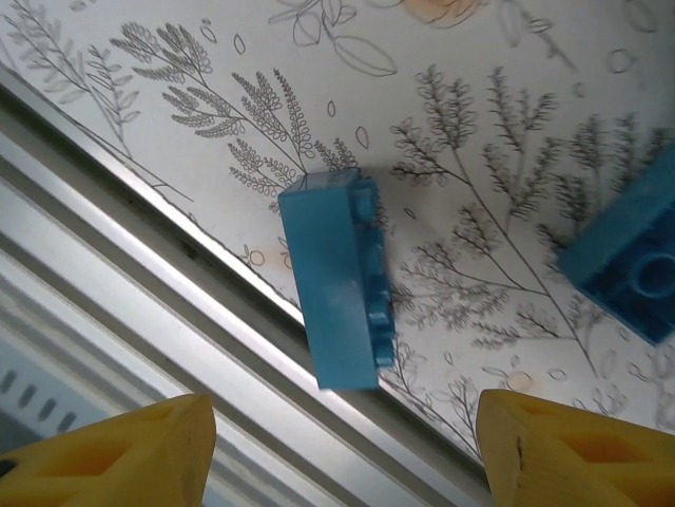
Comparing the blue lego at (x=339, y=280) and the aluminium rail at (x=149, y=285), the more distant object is the aluminium rail.
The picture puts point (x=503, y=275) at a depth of fourteen centimetres.
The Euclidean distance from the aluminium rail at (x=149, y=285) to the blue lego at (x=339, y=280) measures nine centimetres.
